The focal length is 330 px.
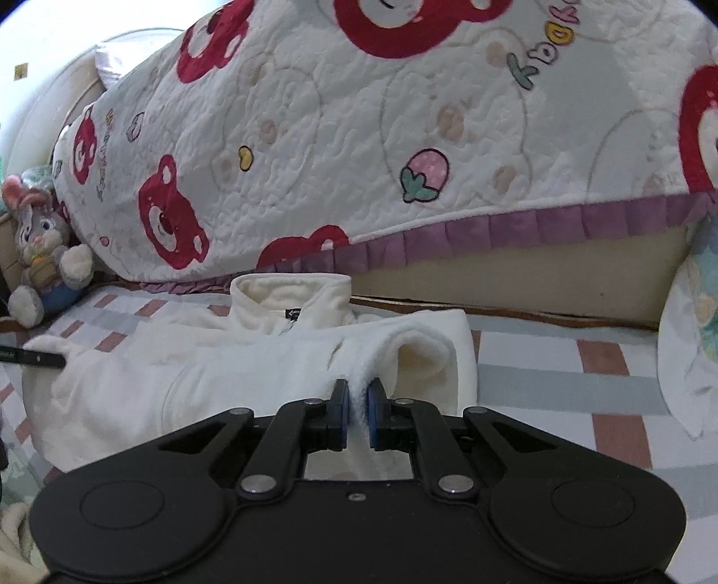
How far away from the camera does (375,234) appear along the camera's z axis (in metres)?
0.464

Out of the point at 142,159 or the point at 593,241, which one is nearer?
the point at 593,241

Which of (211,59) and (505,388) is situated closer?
(505,388)

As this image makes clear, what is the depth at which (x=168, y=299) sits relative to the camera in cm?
65.2

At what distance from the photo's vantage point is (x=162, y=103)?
48.7cm

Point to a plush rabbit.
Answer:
[41,252]

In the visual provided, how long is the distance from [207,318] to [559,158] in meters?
0.536

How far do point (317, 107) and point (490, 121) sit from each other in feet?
0.748

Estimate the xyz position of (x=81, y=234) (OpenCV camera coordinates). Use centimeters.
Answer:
(-81.5, -23.1, 73.4)

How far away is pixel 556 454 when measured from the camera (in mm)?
61

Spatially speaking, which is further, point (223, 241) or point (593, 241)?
point (223, 241)

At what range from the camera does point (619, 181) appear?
0.276 metres

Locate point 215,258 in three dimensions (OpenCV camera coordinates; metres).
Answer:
(-0.273, -0.104, 0.608)

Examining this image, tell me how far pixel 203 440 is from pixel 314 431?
1.23 inches

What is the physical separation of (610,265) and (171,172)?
74.6cm

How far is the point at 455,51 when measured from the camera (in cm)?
29.7

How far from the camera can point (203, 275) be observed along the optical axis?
0.646 m

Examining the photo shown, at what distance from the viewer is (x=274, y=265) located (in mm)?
566
